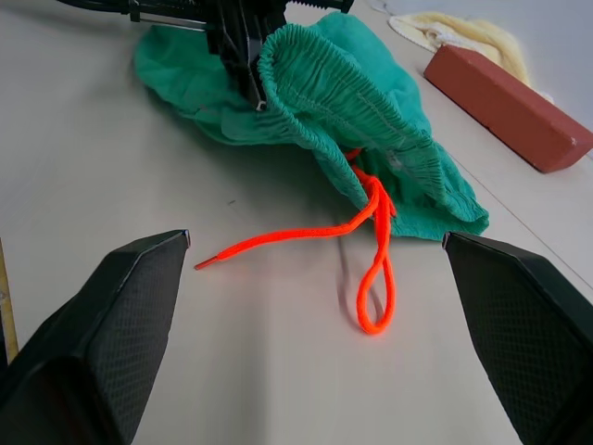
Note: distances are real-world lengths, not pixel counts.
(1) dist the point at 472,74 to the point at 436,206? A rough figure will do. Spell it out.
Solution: Thirty-eight centimetres.
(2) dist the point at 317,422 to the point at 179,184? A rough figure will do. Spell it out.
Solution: Fourteen centimetres.
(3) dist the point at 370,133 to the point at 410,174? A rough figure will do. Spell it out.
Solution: Five centimetres.
